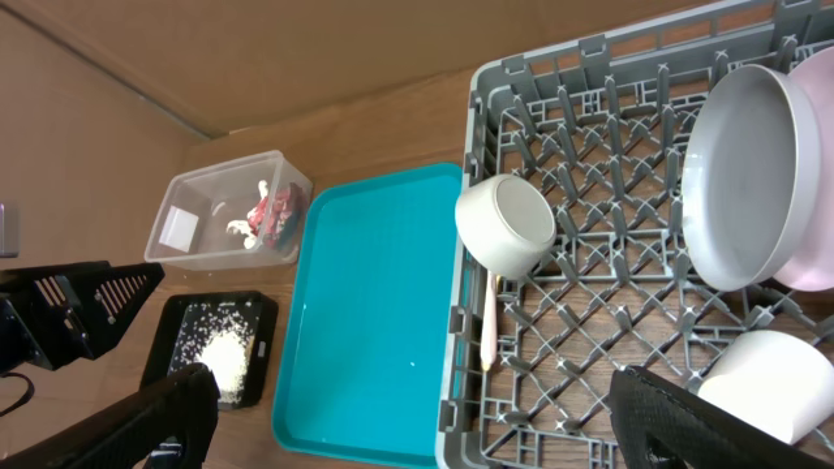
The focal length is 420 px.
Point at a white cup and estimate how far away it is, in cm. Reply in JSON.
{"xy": [504, 220], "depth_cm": 42.9}
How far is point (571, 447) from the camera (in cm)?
42.9
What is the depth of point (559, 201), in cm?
53.7
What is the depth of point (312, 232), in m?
0.734
